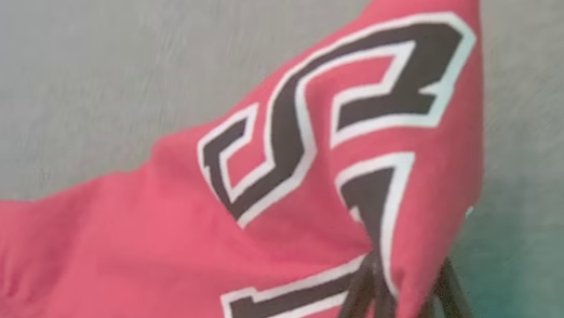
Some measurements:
Could you tell me how far apart the spot at pixel (546, 16) and the spot at pixel (107, 9) really are? -> Close to 21.4 centimetres.
Which is closer to the camera if you compare the spot at pixel (544, 155) and the spot at pixel (107, 9)? -> The spot at pixel (544, 155), it seems.
Of the spot at pixel (82, 74) and the spot at pixel (47, 8), which has the smaller depth? -> The spot at pixel (82, 74) is nearer.
Does the spot at pixel (203, 18) appear closer to the camera than the spot at pixel (546, 16) in this picture? -> No
I'd like to know the distance between the spot at pixel (165, 40) and the spot at pixel (544, 155). -> That's roughly 16.6 centimetres.
